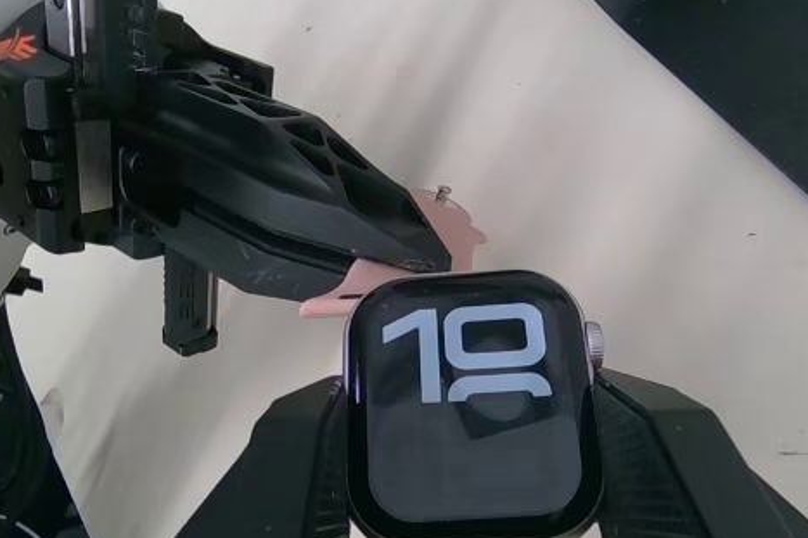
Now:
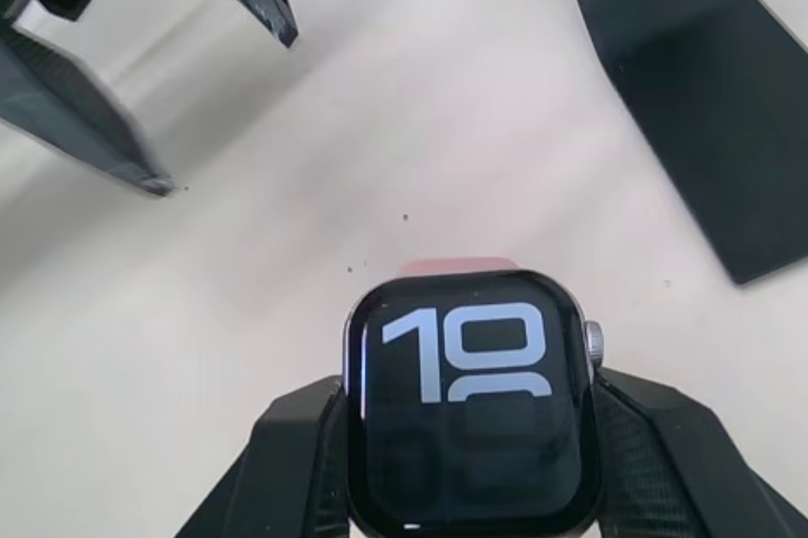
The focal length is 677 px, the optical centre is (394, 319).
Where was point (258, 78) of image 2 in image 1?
hidden
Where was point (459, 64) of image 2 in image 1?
[480, 81]
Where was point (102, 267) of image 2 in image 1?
[236, 381]
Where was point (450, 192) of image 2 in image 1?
[505, 213]
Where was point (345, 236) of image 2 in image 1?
hidden
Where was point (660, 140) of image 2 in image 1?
[698, 82]
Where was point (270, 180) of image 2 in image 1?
hidden
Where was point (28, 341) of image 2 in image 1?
[198, 464]
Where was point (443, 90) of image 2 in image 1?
[473, 113]
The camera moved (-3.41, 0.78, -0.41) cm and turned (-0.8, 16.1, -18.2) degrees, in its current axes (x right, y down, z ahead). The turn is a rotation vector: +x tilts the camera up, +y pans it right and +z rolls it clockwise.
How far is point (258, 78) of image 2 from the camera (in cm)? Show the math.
Match in image 1: hidden, so can't triangulate
Estimated depth ≈ 27.8 cm
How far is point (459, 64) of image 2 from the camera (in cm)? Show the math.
Match in image 1: (480, 81)
Lens distortion: small
Without the rotation = (480, 81) rotated by (0.8, -16.1, 18.2) degrees = (363, 82)
Shift in x = 363 − 459 = -96 px
Pixels from centre = 363 − 394 = -31 px
Depth = (focal length × move right − pixels from centre × move ahead) / shift = (677 × (-3.41) − (-31) × (-0.41)) / (-96) = (-2308.57 − 12.71) / (-96) = -2321.28 / (-96) = 24.2 cm
